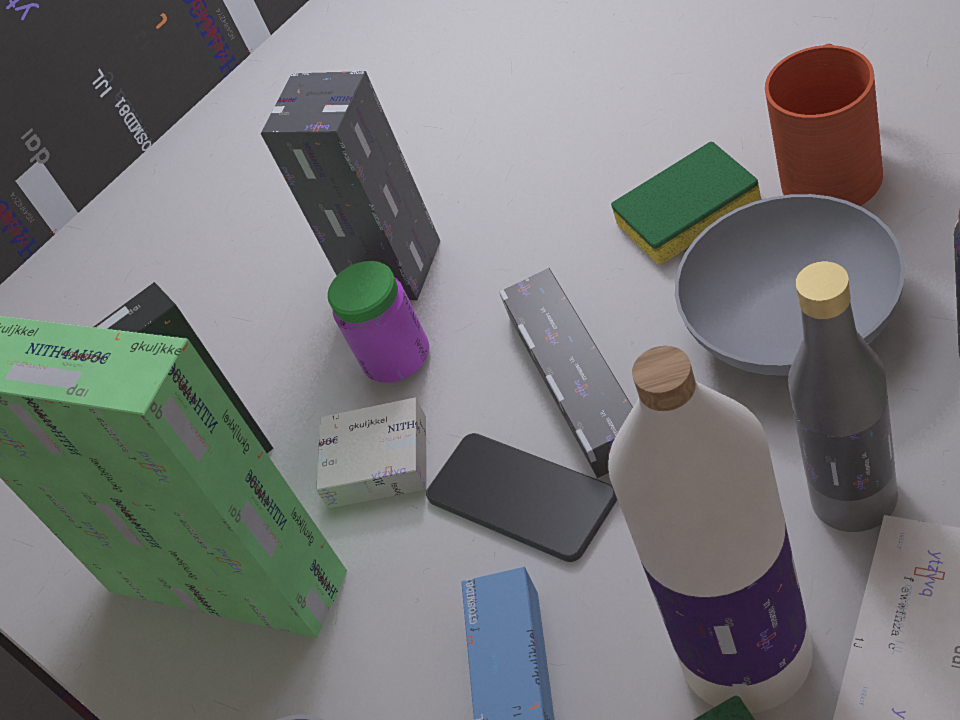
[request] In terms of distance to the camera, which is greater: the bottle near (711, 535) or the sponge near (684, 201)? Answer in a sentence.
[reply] Depth comparison of the bottle near (711, 535) and the sponge near (684, 201): the farther is the sponge.
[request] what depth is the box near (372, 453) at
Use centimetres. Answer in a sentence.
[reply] The range from the camera to the box near (372, 453) is 110.3 centimeters.
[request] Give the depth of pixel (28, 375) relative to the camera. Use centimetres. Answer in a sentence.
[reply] Judging by eye, pixel (28, 375) is 88.3 centimeters from the camera.
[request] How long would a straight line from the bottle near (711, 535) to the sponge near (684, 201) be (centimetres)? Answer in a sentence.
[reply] A straight line from the bottle near (711, 535) to the sponge near (684, 201) would be 48.9 centimeters long.
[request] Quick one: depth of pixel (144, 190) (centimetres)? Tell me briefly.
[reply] The camera is separated from pixel (144, 190) by 144.4 centimeters.
